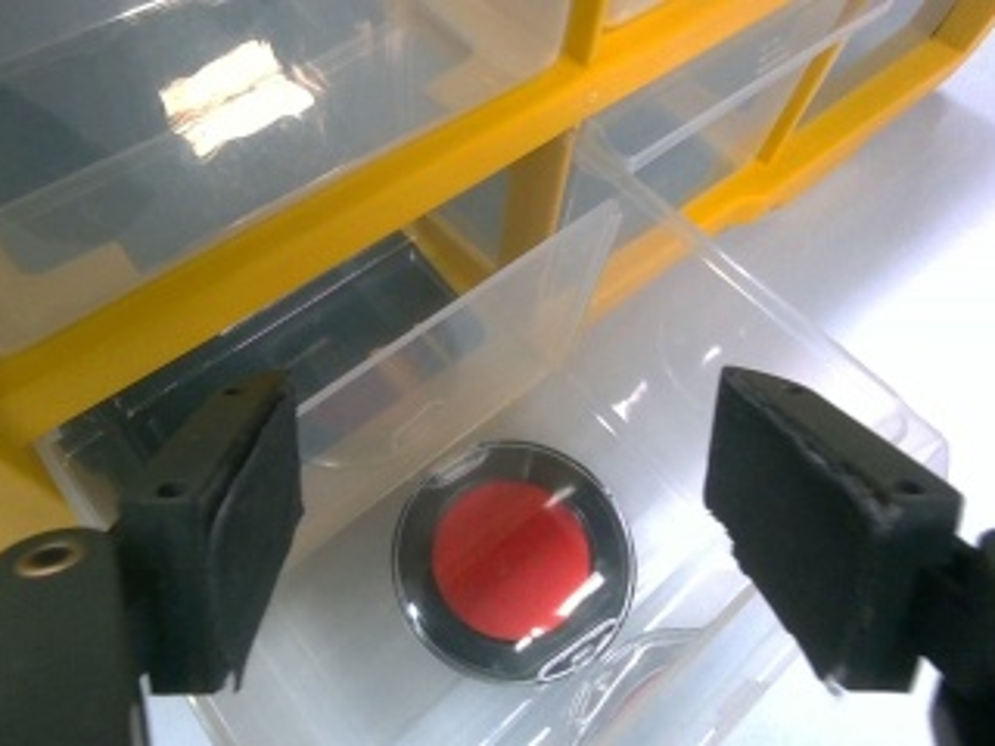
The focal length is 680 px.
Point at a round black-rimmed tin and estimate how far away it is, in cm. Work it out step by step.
Location: (514, 561)
Endpoints: (514, 442), (514, 679)
Size in pixels = 679 − 442 = 237 px
Actual size ≈ 5.9 cm
Distance = focal length × actual size ÷ size in pixels = 680 × 5.9 ÷ 237 = 16.9 cm
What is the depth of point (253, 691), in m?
0.18
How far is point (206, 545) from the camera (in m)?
0.07
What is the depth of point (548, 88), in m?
0.13
